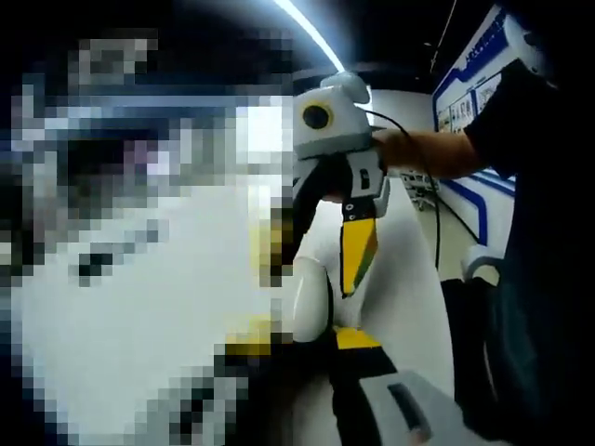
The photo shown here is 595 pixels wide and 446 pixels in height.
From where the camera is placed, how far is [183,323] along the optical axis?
129 mm

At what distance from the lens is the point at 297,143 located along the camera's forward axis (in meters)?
0.169

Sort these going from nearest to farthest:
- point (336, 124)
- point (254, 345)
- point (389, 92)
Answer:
point (254, 345) → point (336, 124) → point (389, 92)

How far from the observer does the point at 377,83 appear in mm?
3202

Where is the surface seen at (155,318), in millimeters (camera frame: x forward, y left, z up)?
(129, 134, -78)

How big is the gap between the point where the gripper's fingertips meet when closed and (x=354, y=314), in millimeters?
47

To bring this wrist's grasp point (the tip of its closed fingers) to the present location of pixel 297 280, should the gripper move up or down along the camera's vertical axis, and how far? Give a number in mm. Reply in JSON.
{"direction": "up", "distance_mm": 22}

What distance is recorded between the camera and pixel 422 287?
0.510 ft

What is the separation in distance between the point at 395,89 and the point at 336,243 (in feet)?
16.039

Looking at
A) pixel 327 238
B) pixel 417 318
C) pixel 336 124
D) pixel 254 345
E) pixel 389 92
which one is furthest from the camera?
pixel 389 92

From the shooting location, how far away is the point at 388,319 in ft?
0.427

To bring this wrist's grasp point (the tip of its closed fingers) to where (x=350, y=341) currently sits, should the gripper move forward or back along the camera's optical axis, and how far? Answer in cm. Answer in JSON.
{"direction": "back", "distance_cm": 4.1}

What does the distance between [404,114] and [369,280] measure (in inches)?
184.36

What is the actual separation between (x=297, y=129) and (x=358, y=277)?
13.4 centimetres

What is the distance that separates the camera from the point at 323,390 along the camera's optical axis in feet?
0.277

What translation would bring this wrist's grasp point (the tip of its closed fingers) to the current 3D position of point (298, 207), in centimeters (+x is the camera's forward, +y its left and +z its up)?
(4.0, 0.1, 7.1)

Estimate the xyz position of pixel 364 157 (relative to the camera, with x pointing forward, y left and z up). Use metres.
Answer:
(0.158, -0.055, 0.066)

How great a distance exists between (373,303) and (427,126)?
4.757 meters

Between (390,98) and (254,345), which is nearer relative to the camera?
(254,345)

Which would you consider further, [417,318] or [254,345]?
[417,318]

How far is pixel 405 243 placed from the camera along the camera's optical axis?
23.6cm

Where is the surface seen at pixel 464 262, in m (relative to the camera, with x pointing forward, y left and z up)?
(0.360, -0.400, -0.074)

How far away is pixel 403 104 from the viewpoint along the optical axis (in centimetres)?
323.9

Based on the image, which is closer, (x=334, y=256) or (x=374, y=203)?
(x=374, y=203)

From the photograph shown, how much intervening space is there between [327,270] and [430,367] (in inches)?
5.34

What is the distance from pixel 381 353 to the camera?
70 millimetres

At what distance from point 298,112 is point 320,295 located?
0.475 feet
